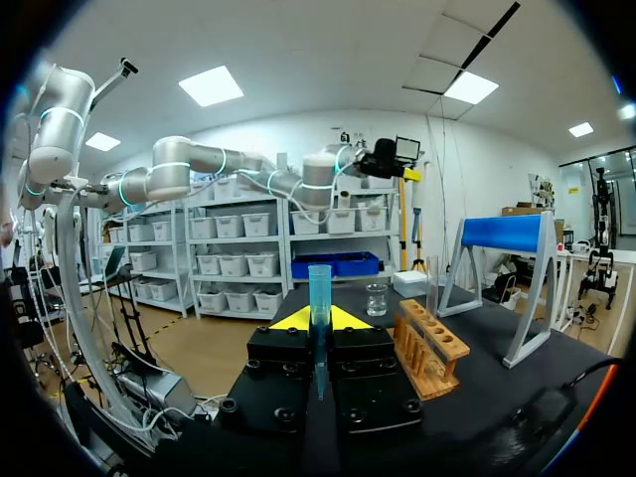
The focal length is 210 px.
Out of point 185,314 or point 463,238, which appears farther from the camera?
point 185,314

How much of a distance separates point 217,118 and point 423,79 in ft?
8.924

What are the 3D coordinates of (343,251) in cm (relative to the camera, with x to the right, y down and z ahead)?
(26.1, 24.6, 257.6)

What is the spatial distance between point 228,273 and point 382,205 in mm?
1738

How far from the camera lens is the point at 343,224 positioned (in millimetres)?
1964

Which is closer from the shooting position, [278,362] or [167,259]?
[278,362]

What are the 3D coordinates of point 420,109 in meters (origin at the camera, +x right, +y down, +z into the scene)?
(1.408, -1.743, 2.385)

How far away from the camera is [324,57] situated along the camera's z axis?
148.1cm

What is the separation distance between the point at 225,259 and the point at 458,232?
6.976ft

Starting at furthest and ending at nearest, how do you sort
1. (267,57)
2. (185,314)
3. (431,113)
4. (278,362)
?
(431,113)
(185,314)
(267,57)
(278,362)

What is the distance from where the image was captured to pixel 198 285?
2266 mm

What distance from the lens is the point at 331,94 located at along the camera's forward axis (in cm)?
216.6

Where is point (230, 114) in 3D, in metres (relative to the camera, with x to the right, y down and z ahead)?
(-1.259, -1.601, 2.346)

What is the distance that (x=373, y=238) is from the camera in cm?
255.7

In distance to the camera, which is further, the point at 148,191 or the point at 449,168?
the point at 449,168

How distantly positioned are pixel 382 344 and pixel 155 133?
12.308 ft

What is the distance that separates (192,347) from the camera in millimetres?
1430

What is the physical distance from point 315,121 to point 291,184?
233.7 cm

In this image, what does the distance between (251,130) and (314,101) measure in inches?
37.23

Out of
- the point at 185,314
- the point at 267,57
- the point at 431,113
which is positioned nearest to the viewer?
the point at 267,57

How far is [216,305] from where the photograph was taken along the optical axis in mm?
2031

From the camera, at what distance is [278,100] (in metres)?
2.221

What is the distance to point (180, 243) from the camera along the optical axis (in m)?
2.263
